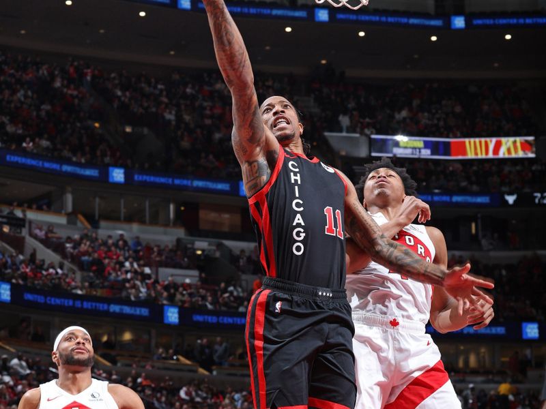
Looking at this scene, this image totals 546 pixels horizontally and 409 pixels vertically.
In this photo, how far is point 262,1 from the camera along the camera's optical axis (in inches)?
2662

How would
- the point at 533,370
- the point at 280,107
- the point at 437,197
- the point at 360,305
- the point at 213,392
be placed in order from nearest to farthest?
the point at 280,107
the point at 360,305
the point at 213,392
the point at 533,370
the point at 437,197

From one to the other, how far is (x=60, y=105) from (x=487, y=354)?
60.5ft

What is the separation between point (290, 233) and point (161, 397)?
3427 centimetres

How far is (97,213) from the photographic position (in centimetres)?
6406

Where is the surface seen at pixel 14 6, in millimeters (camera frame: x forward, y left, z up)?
(64312, 9849, 7560)

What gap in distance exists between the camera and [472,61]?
76.2 meters

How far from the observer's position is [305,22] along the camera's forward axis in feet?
223

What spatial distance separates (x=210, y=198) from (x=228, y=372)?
55.8 ft

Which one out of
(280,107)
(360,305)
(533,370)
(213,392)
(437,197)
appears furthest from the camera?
(437,197)

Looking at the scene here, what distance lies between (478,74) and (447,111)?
363 cm

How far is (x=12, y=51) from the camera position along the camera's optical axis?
67.6 m

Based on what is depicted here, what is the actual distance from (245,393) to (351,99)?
29.9 meters

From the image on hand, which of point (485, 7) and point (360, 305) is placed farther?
point (485, 7)

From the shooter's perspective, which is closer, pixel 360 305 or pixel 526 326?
pixel 360 305

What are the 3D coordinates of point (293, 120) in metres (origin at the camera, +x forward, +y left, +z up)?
(9.23, -0.11, 0.46)

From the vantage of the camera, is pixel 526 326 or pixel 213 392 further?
pixel 526 326

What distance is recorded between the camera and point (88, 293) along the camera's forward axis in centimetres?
5041

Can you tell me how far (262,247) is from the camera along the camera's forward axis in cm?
839

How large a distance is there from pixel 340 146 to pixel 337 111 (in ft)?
9.40

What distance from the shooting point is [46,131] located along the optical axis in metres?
59.9

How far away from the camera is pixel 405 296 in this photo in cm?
1083

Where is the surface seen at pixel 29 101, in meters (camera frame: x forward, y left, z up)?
(60.69, 8.75, 3.70)
